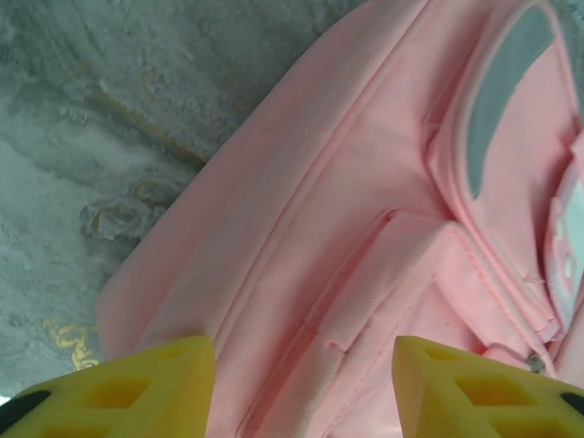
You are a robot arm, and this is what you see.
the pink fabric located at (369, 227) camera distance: 13 centimetres.
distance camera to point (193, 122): 21 centimetres.
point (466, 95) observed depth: 14 centimetres.
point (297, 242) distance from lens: 12 centimetres.
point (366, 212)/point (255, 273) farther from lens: Point (366, 212).
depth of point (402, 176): 14 centimetres.
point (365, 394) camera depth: 13 centimetres.
